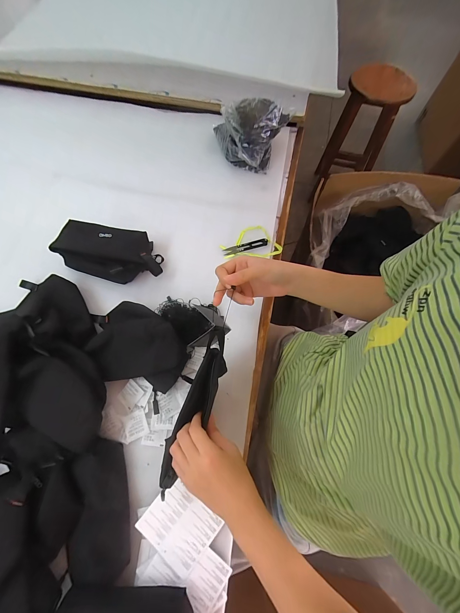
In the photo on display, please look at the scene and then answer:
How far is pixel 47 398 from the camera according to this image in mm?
404

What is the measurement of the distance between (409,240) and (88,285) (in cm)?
121.2

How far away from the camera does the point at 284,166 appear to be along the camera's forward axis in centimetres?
67.7

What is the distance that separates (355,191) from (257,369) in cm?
83.7

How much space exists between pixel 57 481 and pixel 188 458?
21.4 cm

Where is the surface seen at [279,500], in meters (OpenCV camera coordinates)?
(0.088, 0.343, 0.446)

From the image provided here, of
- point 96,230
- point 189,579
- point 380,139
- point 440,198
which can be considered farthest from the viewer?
point 380,139

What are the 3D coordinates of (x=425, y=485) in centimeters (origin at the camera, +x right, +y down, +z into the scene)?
(16.4, 15.0, 21.1)

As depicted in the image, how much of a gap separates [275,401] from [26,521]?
0.410 meters

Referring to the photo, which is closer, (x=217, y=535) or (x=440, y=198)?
(x=217, y=535)

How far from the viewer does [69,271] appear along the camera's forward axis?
0.556 m

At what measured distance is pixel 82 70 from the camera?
0.763m

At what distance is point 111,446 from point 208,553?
21.3 cm

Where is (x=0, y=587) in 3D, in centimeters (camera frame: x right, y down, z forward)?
(-27.5, 33.7, 30.2)

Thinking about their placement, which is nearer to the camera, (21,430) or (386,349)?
(386,349)

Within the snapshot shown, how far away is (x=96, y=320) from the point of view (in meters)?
0.502

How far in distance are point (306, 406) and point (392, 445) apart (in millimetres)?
147

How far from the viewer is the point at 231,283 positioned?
336mm

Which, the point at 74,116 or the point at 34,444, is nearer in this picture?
the point at 34,444

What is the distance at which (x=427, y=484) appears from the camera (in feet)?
0.689

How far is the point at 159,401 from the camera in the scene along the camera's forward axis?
444mm

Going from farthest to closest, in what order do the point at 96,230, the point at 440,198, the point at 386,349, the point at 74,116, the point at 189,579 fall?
the point at 440,198 > the point at 74,116 > the point at 96,230 > the point at 189,579 > the point at 386,349

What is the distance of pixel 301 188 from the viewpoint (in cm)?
160.5
